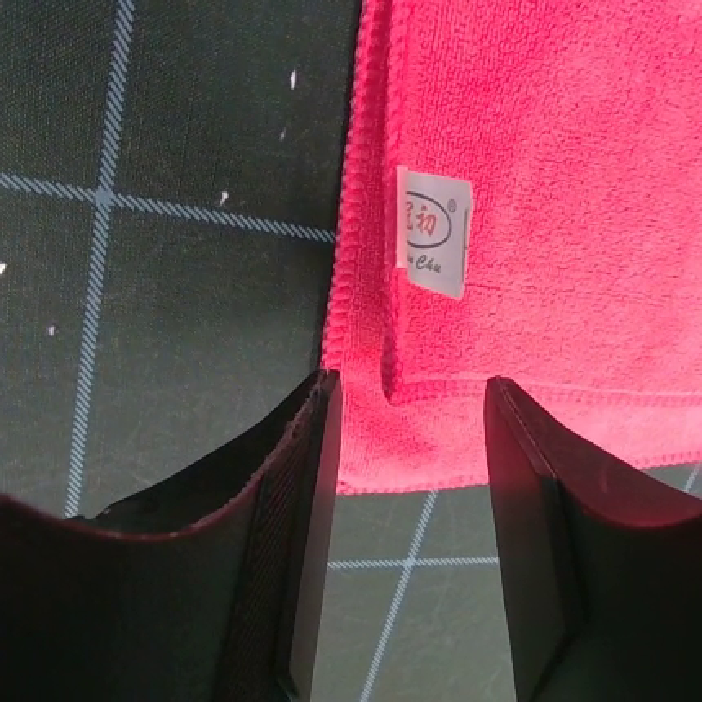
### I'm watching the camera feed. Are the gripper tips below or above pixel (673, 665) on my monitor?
The gripper tips appear above pixel (673, 665) in the picture.

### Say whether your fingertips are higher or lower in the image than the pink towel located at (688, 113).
In the image, the fingertips appear lower than the pink towel located at (688, 113).

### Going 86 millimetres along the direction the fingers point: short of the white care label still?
No.

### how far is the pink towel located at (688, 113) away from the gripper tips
I estimate 112 millimetres.

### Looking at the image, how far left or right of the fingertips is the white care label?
6 millimetres to the right, approximately.

